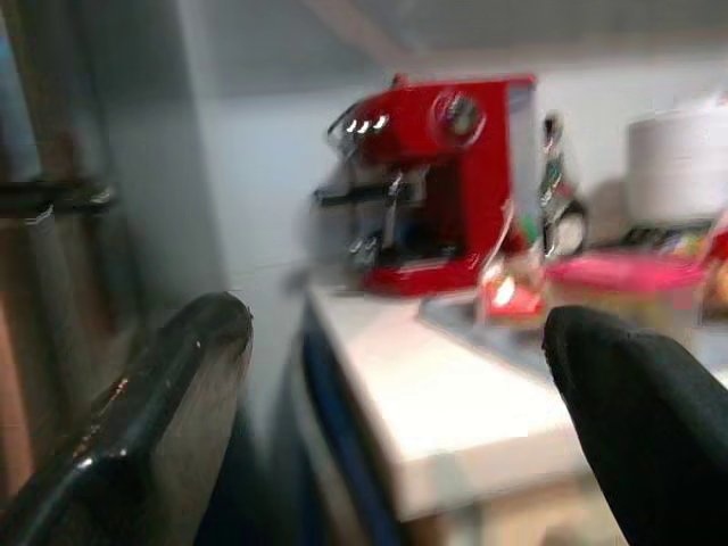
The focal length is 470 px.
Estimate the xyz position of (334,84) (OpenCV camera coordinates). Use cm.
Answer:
(-5.9, -33.8, 82.8)

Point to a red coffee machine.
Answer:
[445, 182]

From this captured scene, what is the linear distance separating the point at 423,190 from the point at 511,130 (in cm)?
14.7

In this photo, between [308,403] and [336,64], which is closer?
[308,403]

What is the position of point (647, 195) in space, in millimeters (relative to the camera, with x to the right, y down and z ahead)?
(448, -125, 737)

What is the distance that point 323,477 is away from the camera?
0.403 metres

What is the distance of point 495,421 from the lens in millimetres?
288

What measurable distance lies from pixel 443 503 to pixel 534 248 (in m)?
0.281

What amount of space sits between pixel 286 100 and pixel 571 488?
2.429 feet

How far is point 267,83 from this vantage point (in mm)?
815

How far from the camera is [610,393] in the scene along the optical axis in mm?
77

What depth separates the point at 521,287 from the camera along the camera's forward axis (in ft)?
1.457

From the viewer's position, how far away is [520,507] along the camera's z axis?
0.291 meters

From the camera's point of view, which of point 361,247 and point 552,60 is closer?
point 361,247

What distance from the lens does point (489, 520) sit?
28.7 centimetres

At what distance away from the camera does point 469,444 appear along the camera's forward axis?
0.876 feet

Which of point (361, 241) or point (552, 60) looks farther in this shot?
point (552, 60)

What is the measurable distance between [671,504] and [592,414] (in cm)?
2.1
